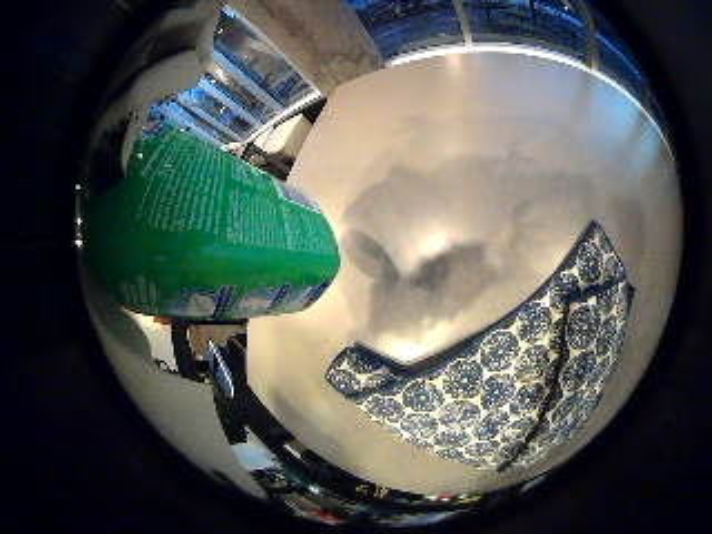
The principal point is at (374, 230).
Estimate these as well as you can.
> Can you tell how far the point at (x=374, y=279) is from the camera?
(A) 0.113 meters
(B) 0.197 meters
B
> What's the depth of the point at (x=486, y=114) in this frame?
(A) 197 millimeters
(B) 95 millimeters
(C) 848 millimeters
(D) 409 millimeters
A
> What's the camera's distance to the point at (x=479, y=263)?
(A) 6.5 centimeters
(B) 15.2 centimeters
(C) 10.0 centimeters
B
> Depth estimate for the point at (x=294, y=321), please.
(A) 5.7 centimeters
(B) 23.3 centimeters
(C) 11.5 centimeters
B
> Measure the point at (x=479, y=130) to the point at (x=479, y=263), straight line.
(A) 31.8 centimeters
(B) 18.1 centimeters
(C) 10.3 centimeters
B
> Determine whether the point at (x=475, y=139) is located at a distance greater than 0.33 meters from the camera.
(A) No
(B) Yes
A
